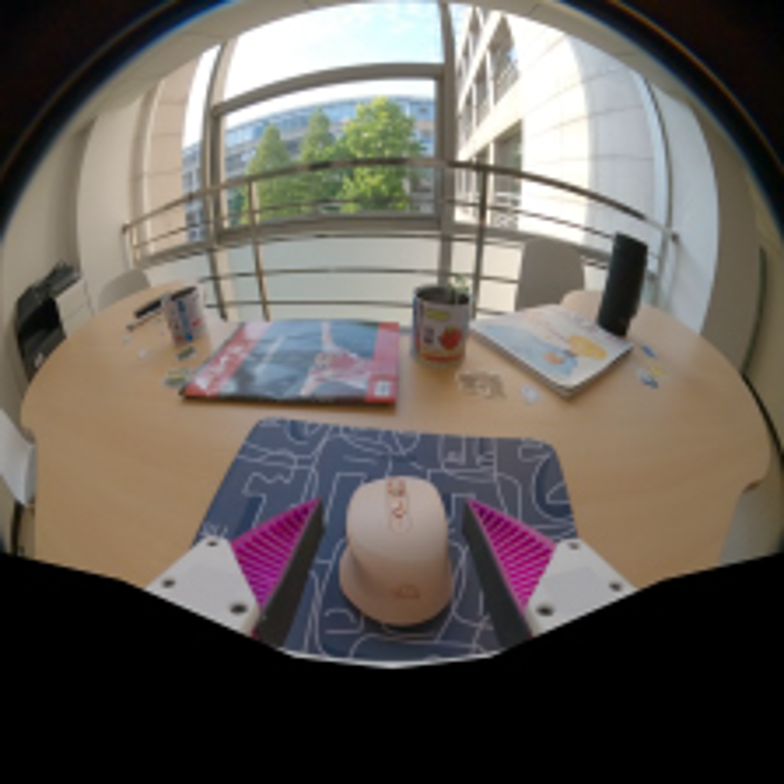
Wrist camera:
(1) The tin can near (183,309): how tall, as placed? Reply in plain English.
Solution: It's 8 cm tall.
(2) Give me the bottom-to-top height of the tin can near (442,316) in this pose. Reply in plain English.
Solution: It's 8 cm tall.
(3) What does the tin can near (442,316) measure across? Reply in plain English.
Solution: I'd put it at 6 cm.
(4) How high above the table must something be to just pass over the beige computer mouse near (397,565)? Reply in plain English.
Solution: Its top is 5 cm up.
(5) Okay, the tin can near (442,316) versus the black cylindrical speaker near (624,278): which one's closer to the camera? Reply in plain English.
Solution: The tin can sits closer.
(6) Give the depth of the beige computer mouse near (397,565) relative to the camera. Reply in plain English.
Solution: 15 cm or so.
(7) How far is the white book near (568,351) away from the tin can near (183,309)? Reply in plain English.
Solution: Looks like 64 cm.
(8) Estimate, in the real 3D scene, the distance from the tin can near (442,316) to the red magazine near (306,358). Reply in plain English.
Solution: ~19 cm
